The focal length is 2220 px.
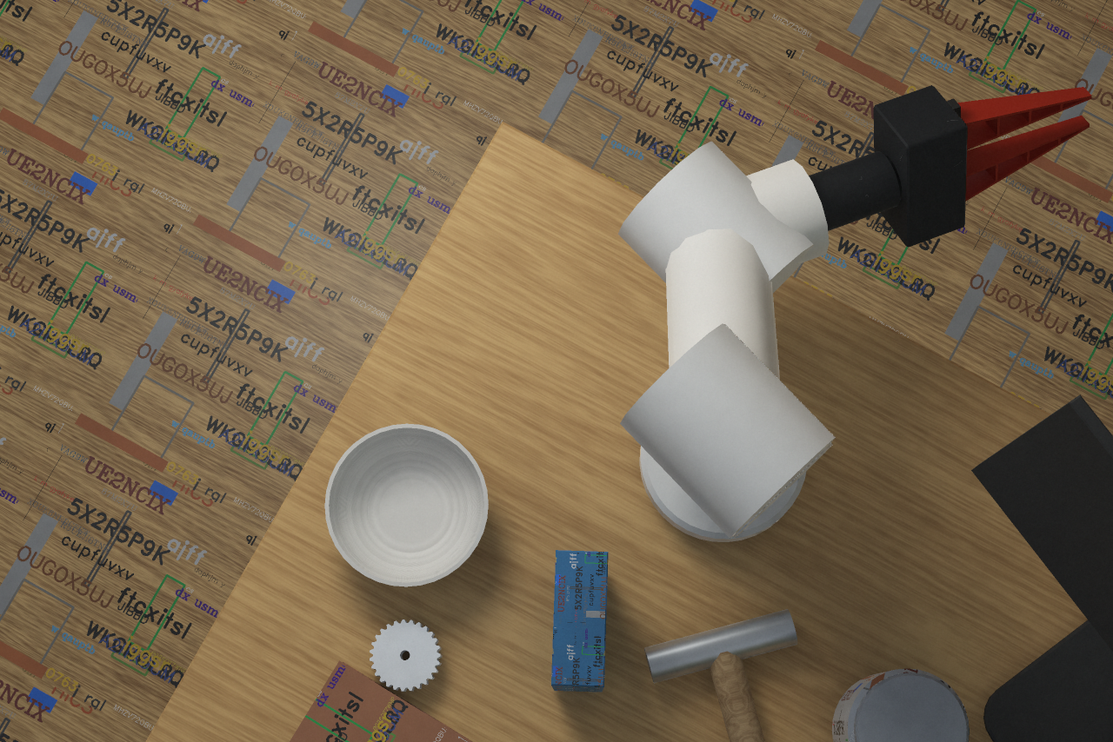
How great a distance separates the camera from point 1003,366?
7.677 ft

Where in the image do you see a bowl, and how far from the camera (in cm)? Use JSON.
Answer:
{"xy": [406, 505], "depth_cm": 166.6}

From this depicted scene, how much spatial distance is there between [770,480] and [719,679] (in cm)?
29.2

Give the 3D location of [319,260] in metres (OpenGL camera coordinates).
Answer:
(-0.253, 0.118, -2.367)

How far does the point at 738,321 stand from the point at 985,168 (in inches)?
10.52

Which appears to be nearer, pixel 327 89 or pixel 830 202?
pixel 830 202

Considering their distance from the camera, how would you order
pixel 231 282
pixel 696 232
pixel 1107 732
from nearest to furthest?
pixel 696 232
pixel 1107 732
pixel 231 282

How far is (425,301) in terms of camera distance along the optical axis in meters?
1.695

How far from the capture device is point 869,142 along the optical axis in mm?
2381

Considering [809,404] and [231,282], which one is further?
[231,282]

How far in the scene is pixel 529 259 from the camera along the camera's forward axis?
1.700 metres

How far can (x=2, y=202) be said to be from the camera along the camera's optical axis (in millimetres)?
2381

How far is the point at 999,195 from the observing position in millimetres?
2370

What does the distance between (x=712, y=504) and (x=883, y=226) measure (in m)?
1.023

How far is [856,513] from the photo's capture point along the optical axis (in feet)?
5.463

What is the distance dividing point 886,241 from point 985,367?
170mm

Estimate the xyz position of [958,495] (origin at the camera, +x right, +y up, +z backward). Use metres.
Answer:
(0.302, -0.094, -1.667)

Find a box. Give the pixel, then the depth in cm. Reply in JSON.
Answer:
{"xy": [579, 620], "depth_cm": 148.6}

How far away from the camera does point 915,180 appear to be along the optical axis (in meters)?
1.560
